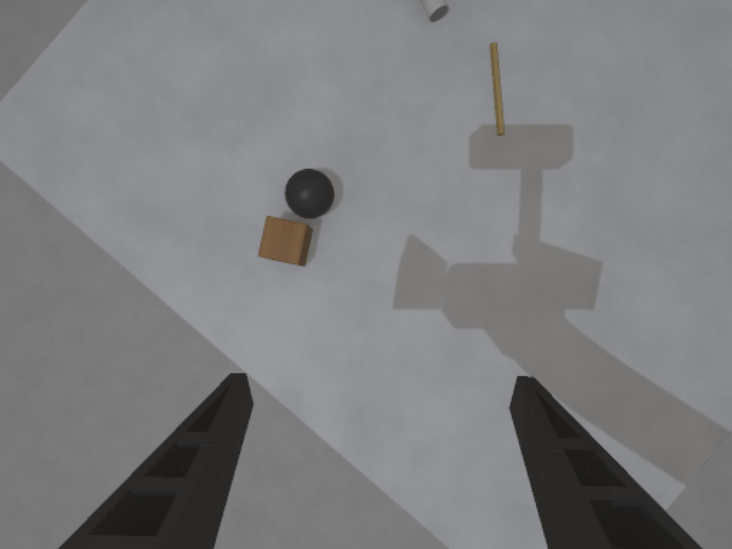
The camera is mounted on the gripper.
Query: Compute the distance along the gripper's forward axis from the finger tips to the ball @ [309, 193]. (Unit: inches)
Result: Depth-wise, along the approach, the ball @ [309, 193] lies in front of the fingers by 8.5 inches.
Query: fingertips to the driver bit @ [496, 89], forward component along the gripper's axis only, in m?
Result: Measured along the approach axis, the fingertips are short of the driver bit @ [496, 89] by 0.299 metres.
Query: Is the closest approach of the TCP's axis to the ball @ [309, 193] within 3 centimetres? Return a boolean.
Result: False
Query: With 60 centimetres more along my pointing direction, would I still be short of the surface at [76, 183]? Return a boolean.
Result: False
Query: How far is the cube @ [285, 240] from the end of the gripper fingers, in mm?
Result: The Euclidean distance from the gripper fingertips to the cube @ [285, 240] is 222 millimetres.
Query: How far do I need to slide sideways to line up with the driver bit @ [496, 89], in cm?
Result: The lateral move that lines the hand up with the driver bit @ [496, 89] is 9.7 centimetres to the right.
